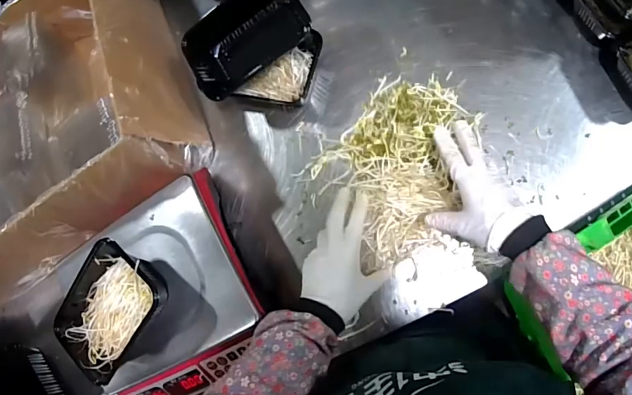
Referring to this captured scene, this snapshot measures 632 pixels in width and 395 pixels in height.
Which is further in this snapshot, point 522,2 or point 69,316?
point 522,2

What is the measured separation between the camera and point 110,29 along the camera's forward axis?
0.535 metres

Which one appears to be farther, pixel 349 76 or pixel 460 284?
pixel 349 76

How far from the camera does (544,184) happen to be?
1.834ft

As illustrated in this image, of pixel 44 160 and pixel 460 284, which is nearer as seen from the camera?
pixel 460 284

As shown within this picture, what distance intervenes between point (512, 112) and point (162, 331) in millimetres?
585

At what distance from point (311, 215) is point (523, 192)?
0.306 m

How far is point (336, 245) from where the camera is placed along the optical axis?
522mm

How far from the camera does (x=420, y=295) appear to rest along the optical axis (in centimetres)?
57.6

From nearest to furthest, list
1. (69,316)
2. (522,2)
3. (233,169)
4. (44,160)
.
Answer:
(69,316) → (522,2) → (44,160) → (233,169)

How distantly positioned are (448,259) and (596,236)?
0.675ft

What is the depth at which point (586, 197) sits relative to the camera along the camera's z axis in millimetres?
537

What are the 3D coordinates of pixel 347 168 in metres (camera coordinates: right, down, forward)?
(0.044, -0.042, 0.618)

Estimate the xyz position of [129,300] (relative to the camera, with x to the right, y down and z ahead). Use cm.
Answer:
(-24.5, 13.6, 51.7)

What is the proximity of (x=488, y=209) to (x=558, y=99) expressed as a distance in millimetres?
277

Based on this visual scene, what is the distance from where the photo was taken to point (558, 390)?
0.262 meters

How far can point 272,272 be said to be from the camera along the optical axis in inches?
25.54

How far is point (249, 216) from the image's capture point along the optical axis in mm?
653

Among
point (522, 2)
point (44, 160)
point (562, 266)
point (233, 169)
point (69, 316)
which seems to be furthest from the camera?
point (233, 169)

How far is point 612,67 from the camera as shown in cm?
53.5

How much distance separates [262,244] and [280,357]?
8.99 inches

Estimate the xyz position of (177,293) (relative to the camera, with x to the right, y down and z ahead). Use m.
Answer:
(-0.183, 0.127, 0.540)

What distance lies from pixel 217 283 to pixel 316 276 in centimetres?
14.0
